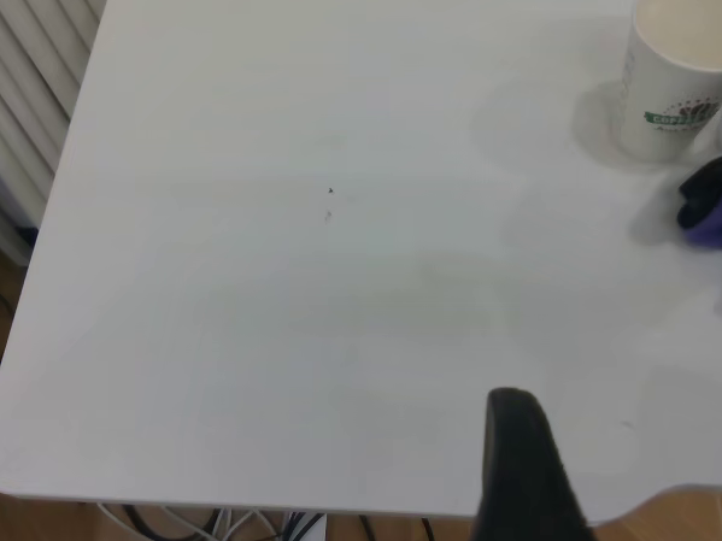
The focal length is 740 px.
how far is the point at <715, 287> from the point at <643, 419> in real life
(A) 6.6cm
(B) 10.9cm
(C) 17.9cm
B
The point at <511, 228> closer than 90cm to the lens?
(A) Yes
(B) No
A
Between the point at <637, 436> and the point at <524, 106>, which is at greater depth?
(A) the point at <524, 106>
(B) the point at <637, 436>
A
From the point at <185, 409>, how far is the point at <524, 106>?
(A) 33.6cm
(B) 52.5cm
A
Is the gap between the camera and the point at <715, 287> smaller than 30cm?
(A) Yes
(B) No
B
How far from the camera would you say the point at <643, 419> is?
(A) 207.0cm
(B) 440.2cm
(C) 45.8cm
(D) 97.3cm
C
